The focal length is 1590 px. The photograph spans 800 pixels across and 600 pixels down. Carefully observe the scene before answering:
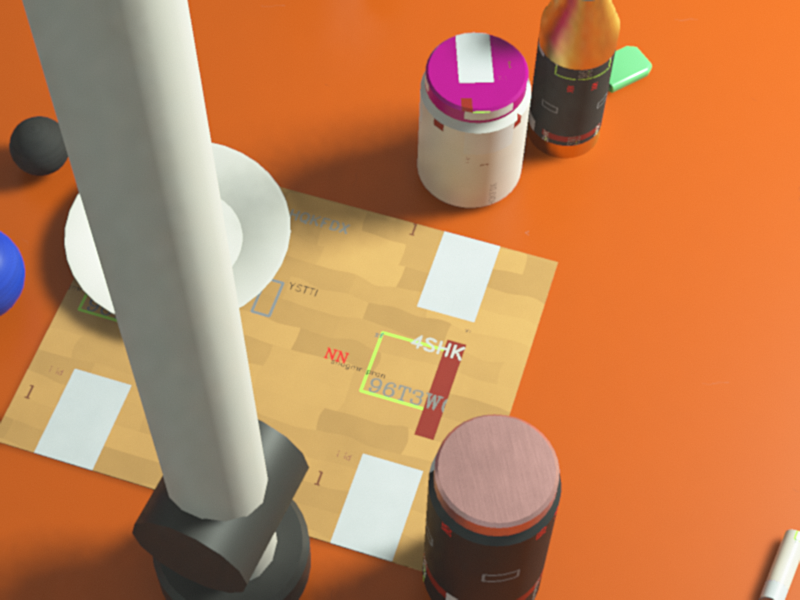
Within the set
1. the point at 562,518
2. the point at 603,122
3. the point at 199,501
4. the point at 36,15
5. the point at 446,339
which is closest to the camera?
the point at 36,15

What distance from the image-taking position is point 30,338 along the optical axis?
3.547ft

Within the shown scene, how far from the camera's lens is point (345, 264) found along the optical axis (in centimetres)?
111.3

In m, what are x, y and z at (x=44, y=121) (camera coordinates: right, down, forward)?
(-0.253, -0.127, 1.127)

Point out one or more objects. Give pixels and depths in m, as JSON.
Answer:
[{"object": "jar", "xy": [490, 511], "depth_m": 0.849}]

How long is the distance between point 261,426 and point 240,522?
0.057m

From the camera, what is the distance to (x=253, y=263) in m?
1.100

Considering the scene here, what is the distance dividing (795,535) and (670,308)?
0.186m

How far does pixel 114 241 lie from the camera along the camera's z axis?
642mm

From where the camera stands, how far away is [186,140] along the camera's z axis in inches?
23.60

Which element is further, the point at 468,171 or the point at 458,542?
the point at 468,171

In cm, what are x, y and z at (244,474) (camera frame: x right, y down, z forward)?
(-8.2, 9.2, 84.0)

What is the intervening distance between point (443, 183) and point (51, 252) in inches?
11.04

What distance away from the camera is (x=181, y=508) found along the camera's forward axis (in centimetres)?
86.8

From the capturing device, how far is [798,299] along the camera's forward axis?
1105 millimetres

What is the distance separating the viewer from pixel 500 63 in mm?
1067

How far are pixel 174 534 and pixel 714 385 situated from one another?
1.299 ft

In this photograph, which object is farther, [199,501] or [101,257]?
[199,501]
